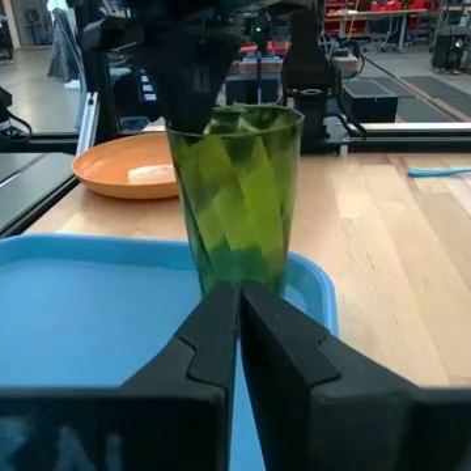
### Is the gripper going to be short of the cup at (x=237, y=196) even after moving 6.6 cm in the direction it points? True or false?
True.

